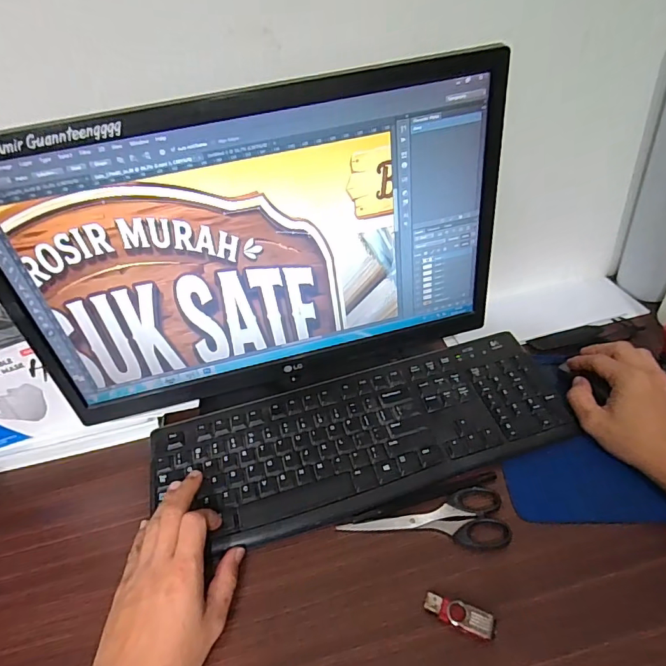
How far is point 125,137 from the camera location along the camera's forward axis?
12.64 inches

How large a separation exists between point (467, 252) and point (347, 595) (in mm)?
334

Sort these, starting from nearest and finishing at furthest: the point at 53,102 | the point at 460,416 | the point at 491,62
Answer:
the point at 491,62
the point at 53,102
the point at 460,416

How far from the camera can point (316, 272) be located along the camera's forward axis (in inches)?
16.55

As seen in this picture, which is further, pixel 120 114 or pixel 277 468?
pixel 277 468

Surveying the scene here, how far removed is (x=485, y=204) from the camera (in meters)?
0.420

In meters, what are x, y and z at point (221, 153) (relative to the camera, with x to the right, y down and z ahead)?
(-0.085, -0.137, 0.343)

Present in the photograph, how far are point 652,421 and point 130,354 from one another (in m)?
0.492

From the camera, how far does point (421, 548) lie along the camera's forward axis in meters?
0.404

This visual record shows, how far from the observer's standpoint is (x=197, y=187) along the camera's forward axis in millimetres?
350

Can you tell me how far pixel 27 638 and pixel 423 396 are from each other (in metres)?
0.429

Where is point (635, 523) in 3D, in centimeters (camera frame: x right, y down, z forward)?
(27.6, 17.4, 41.0)

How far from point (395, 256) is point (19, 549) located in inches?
18.34

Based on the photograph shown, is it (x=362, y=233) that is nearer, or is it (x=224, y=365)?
(x=362, y=233)

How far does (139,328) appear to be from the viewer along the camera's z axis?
1.356 feet

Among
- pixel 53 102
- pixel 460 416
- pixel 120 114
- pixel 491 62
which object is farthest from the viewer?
pixel 460 416

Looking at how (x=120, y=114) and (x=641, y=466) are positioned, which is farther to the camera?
(x=641, y=466)

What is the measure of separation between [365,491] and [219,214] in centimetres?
28.7

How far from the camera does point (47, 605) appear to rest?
0.409 meters

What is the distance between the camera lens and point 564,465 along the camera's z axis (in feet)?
1.468

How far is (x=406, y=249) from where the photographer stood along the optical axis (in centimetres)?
42.9

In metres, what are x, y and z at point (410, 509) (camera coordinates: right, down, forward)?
(0.074, 0.168, 0.426)

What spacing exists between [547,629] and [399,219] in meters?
0.355
